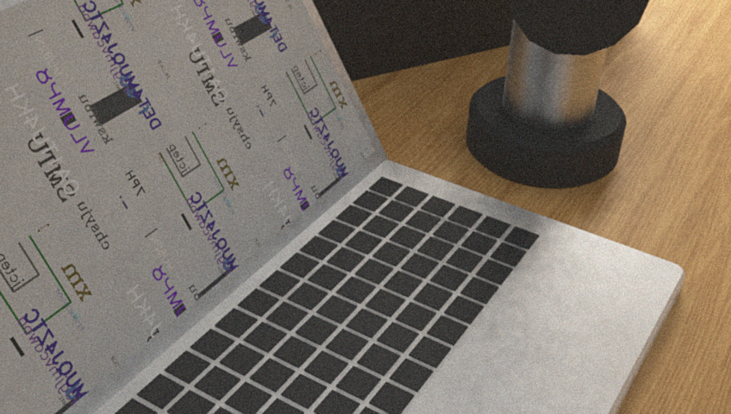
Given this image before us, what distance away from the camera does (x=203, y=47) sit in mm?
496

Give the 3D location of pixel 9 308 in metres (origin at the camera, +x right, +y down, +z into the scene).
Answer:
(-0.157, 0.045, 0.392)

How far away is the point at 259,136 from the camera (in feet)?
1.694

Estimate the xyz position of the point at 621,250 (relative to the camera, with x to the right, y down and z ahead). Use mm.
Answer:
(151, 26, 525)

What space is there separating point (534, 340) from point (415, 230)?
0.351 ft

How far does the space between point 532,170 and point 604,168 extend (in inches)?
2.06

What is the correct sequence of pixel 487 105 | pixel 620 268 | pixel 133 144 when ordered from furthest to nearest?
pixel 487 105 > pixel 620 268 > pixel 133 144

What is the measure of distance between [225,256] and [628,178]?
11.38 inches

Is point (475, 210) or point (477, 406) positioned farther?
point (475, 210)

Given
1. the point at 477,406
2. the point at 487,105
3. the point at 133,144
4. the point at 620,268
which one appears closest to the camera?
the point at 477,406

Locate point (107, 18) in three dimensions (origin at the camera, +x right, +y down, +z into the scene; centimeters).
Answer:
(-13.2, -9.6, 45.2)

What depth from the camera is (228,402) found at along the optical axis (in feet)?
1.381

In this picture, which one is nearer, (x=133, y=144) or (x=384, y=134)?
(x=133, y=144)

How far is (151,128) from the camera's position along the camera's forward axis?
462mm

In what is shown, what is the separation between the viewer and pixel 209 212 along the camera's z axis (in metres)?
0.482

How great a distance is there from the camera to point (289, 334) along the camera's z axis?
460 mm

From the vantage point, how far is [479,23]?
2.441 feet

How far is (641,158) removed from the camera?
63.1 cm

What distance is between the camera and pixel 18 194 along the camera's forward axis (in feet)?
1.323

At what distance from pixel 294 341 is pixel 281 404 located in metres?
0.042

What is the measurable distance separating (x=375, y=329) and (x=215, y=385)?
0.088m

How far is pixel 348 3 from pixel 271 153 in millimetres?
197
